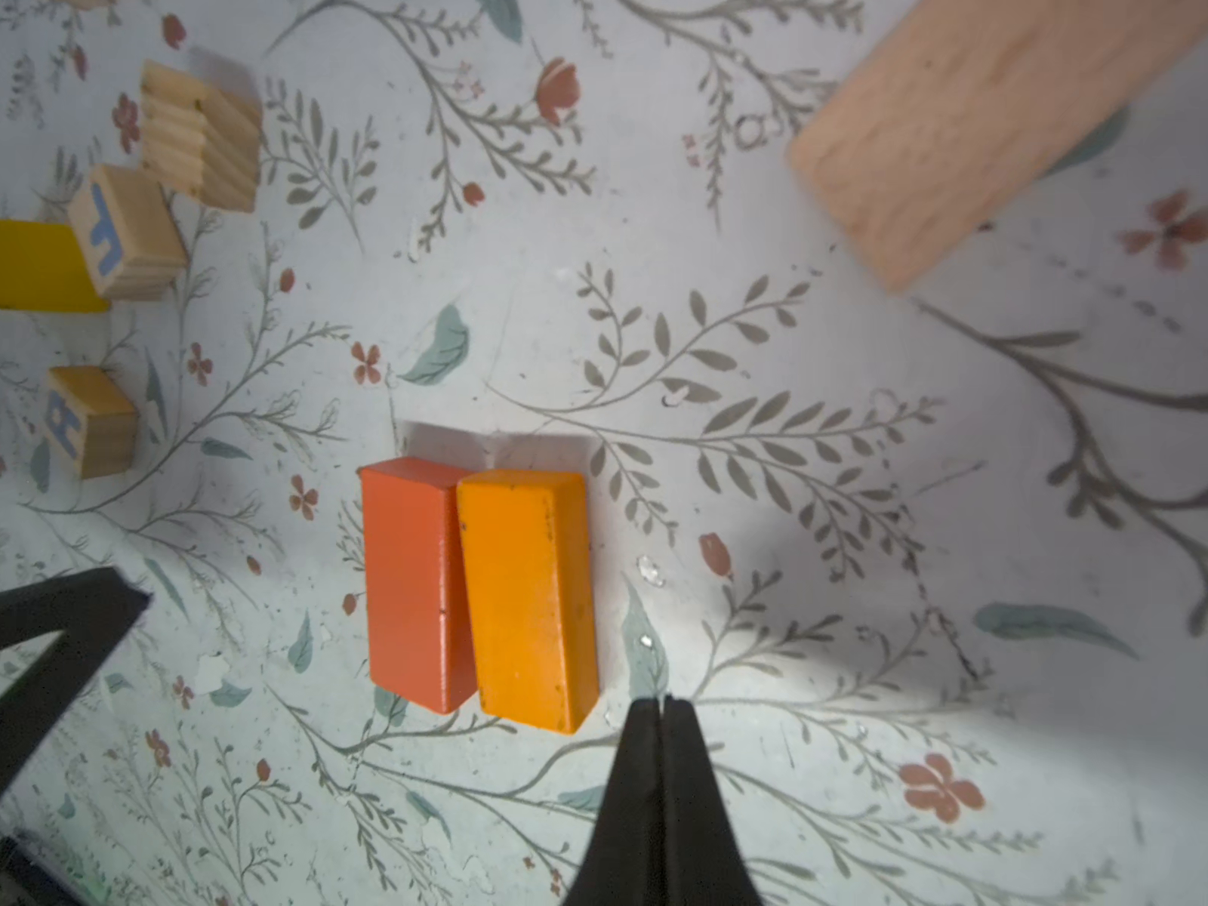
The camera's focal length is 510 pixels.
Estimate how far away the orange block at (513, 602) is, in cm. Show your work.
Actual span: about 3.0 cm
Opposite edges: (469, 606), (592, 597)
Span in the image = sqrt((592 - 469)^2 + (606 - 597)^2) = 123 px
Distance = focal length * actual span / span in the image = 510 * 3.0 / 123 = 12.4 cm
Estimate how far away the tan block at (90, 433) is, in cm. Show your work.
Actual span: about 4.1 cm
Opposite edges: (90, 366), (90, 477)
Span in the image = 477 - 366 = 111 px
Distance = focal length * actual span / span in the image = 510 * 4.1 / 111 = 18.8 cm
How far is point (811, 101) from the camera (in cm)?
9.4
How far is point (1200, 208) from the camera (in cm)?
7.6
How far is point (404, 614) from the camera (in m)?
0.134
